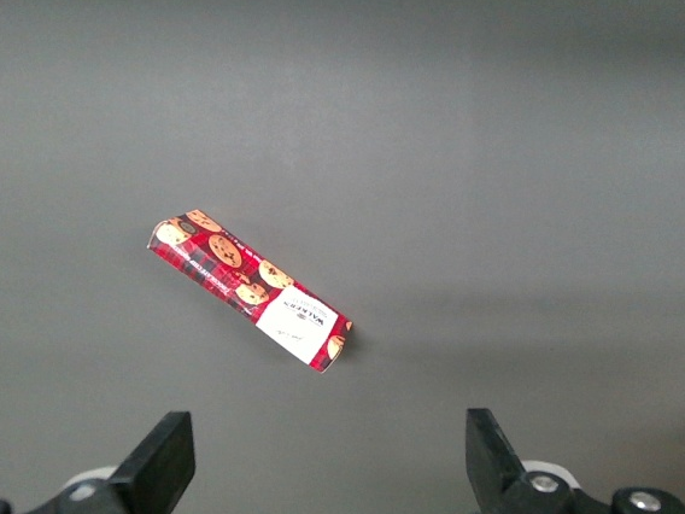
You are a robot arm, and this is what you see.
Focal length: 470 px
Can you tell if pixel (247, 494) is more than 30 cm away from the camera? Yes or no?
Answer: Yes.
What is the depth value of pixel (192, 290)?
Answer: 56.7 cm.
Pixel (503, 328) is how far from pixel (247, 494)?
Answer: 39.5 cm.
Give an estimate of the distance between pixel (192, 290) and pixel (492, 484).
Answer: 50.7 cm.
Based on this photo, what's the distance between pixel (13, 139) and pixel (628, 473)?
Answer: 86.5 cm.
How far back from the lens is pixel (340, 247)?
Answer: 55.2 cm.
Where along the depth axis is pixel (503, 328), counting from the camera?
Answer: 56.0 cm.
